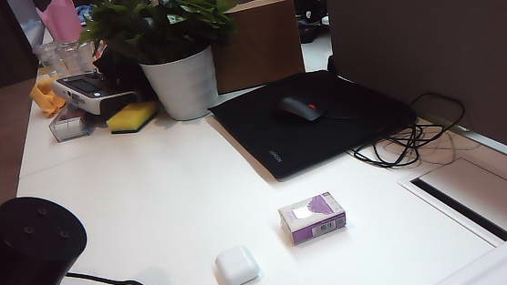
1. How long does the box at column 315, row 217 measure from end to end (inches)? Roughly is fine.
close to 3 inches
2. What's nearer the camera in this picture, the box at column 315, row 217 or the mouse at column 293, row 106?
The box is in front.
